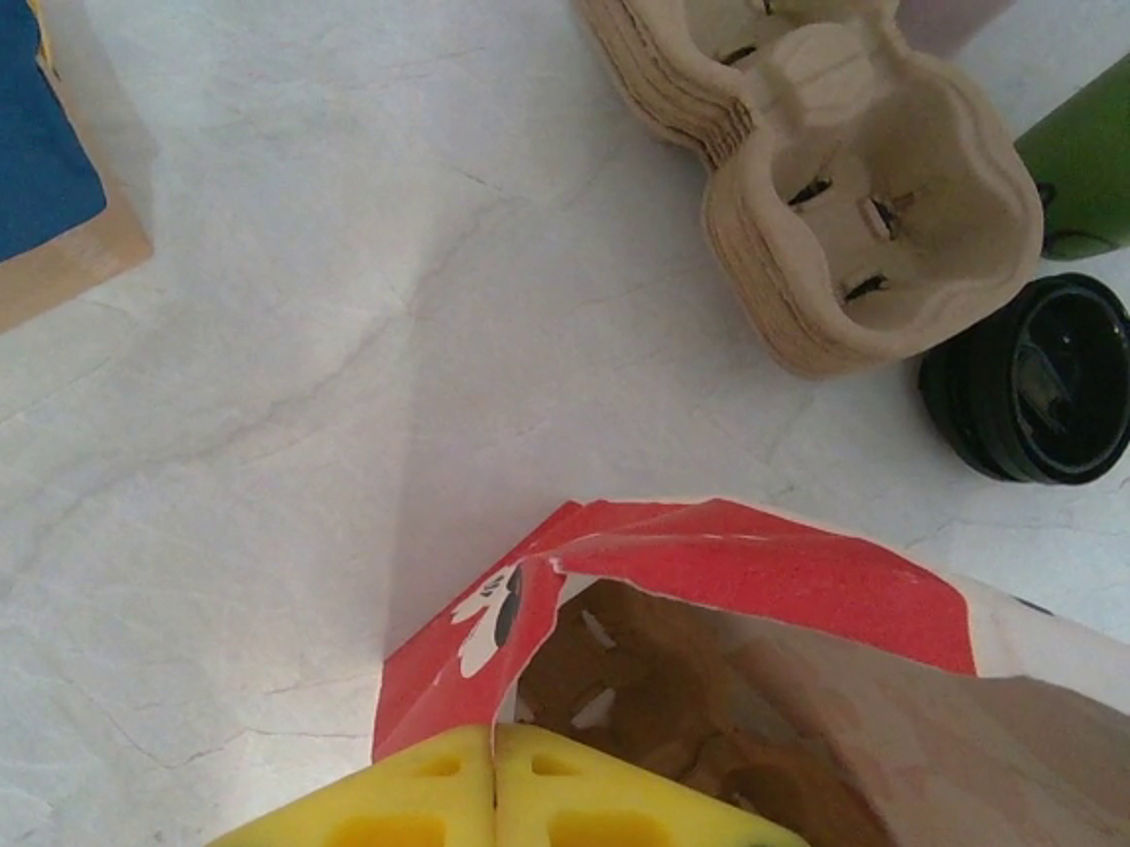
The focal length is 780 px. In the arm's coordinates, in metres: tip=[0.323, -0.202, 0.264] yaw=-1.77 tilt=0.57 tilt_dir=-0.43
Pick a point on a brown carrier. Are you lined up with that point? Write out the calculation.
Brown carrier: pixel (658, 719)
Spot straight below the gripper: (411, 613)
Error right in the image ≈ 0.100 m
Error up in the image ≈ -0.044 m
Image right, in the arm's axes = (cos(yaw), sin(yaw)) = (cos(-1.77), sin(-1.77)) = (-0.198, -0.980)
Image up, in the arm's axes = (-sin(yaw), cos(yaw)) = (0.980, -0.198)
Move = error right × image right + error up × image up = 0.100 × (-0.198, -0.980) + (-0.044) × (0.980, -0.198) = (-0.063, -0.089) m
Target = tip + move = (0.323, -0.202) + (-0.063, -0.089) = (0.260, -0.291) m
Length of the move = √((-0.063)² + (-0.089)²) = 0.109 m
Lined up (within 0.02 m)? 0.109 ≥ 0.02, so no
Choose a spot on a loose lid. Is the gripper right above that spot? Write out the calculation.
Loose lid: pixel (1052, 377)
Spot straight below the gripper: (411, 613)
Error right in the image ≈ 0.291 m
Error up in the image ≈ 0.102 m
Image right, in the arm's axes = (cos(yaw), sin(yaw)) = (cos(-1.77), sin(-1.77)) = (-0.198, -0.980)
Image up, in the arm's axes = (-sin(yaw), cos(yaw)) = (0.980, -0.198)
Move = error right × image right + error up × image up = 0.291 × (-0.198, -0.980) + 0.102 × (0.980, -0.198) = (0.042, -0.305) m
Target = tip + move = (0.323, -0.202) + (0.042, -0.305) = (0.365, -0.507) m
Length of the move = √(0.042² + (-0.305)²) = 0.308 m
Lined up (within 0.02 m)? 0.308 ≥ 0.02, so no
